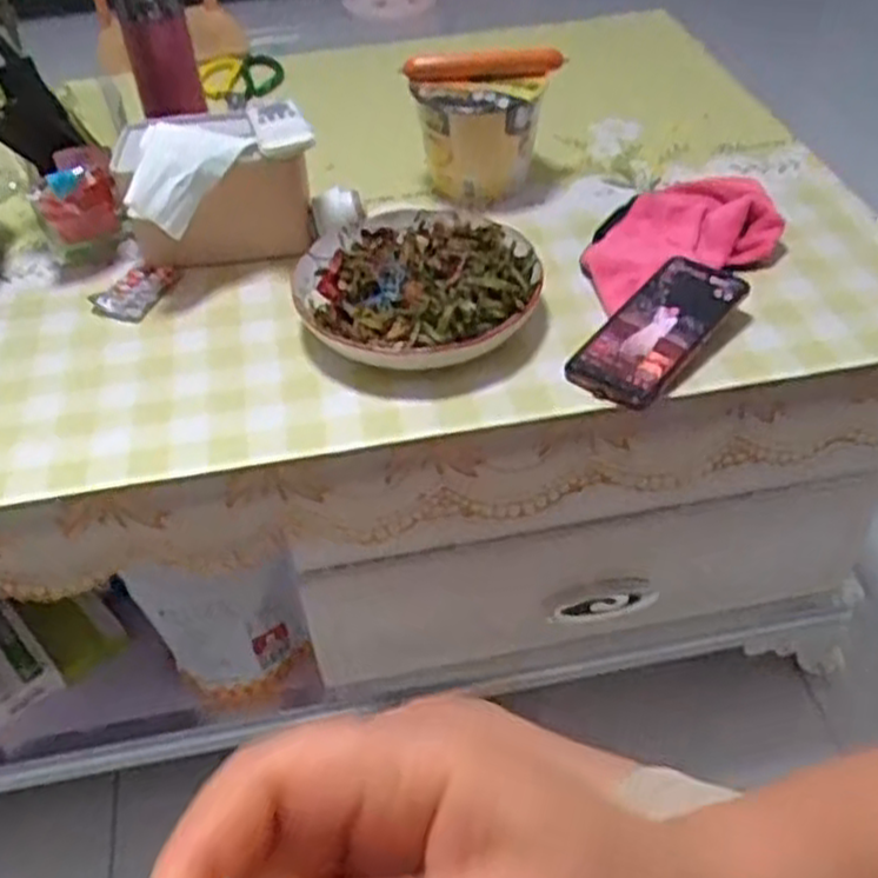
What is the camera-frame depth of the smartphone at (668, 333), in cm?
73.3
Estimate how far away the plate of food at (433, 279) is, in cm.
77.8
